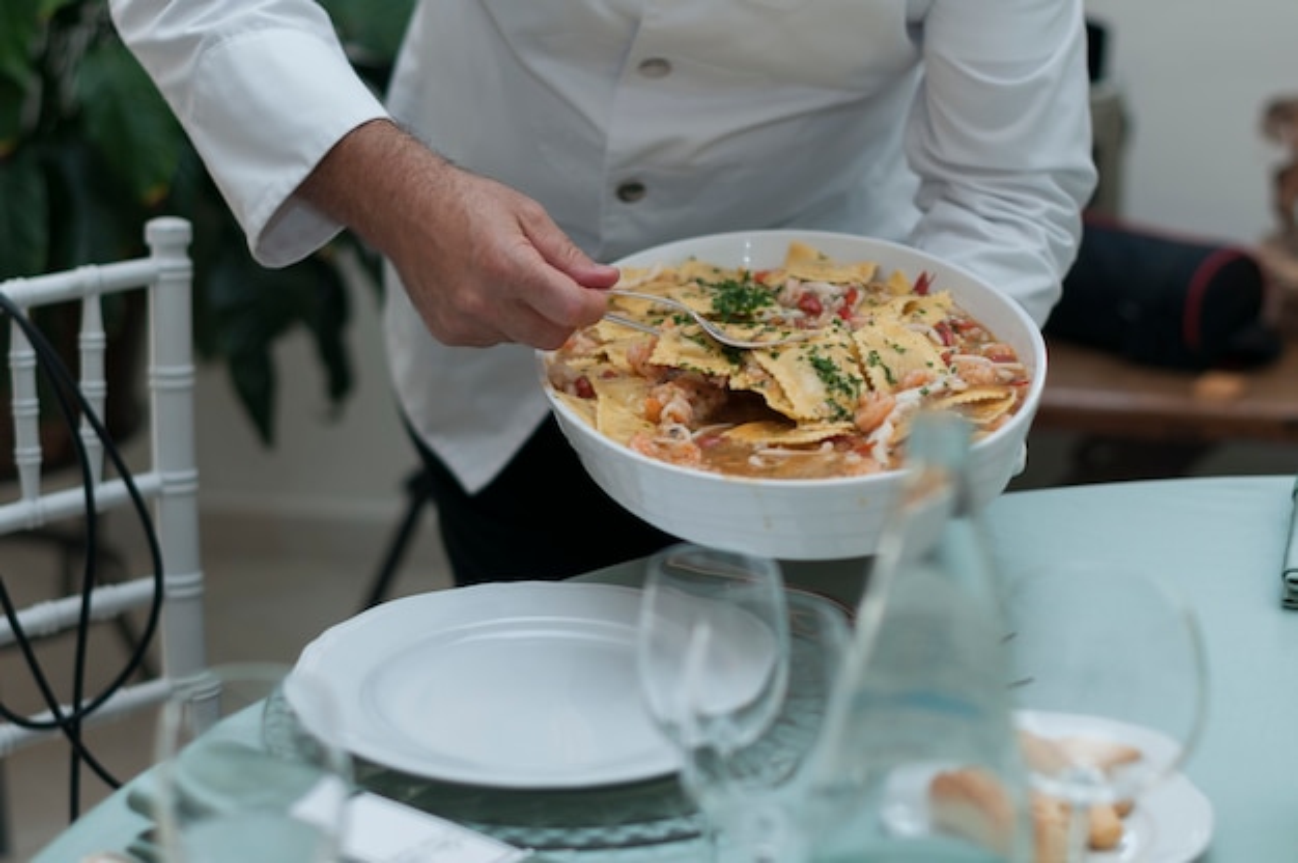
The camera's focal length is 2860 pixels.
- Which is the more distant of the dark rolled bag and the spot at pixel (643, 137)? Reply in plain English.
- Between the dark rolled bag and the spot at pixel (643, 137), the more distant from the lens is the dark rolled bag.
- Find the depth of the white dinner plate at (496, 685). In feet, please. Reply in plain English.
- The white dinner plate at (496, 685) lies at roughly 5.5 feet from the camera.
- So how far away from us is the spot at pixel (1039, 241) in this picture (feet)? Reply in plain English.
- The spot at pixel (1039, 241) lies at roughly 7.0 feet from the camera.
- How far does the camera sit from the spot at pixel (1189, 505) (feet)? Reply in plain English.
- Relative to the camera, the spot at pixel (1189, 505) sits at a depth of 6.8 feet.
